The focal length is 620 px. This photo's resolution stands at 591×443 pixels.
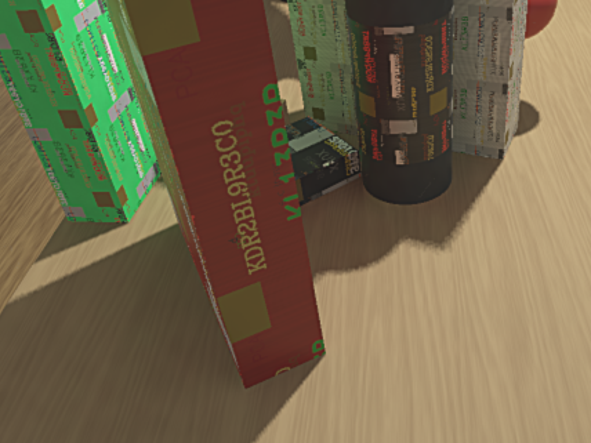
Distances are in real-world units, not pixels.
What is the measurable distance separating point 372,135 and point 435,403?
20.3 cm

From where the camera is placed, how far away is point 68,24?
439mm

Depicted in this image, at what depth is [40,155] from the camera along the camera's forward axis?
50.0 cm

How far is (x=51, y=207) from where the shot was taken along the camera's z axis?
1.770 m

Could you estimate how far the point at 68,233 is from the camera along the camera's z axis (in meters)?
0.530

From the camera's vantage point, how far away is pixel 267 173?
0.301 metres

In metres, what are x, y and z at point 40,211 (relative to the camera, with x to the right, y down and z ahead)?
(-0.681, -0.030, 1.763)

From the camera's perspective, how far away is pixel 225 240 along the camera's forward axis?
31.5 cm

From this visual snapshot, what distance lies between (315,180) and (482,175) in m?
0.140

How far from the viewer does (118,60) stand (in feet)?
1.642

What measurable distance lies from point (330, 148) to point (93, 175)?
189mm

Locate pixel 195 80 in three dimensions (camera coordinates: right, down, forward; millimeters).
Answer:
(-41, -59, 262)

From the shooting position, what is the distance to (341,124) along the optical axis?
58.4 centimetres

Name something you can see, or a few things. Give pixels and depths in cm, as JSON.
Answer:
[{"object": "box", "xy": [44, 24], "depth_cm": 42.2}]

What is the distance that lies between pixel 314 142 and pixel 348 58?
0.263ft
